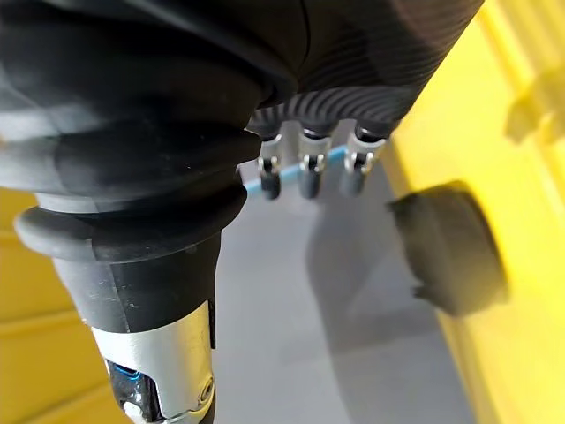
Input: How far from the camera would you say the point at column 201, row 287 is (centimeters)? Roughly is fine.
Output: 8 cm.
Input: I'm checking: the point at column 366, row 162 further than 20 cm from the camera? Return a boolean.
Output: False
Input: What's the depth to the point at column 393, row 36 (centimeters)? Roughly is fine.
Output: 6 cm.
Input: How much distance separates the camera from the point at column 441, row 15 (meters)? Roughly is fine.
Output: 0.06 m.
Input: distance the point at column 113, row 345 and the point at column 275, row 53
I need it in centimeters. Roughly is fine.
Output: 9 cm.
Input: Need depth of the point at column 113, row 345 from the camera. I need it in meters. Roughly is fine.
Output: 0.08 m.
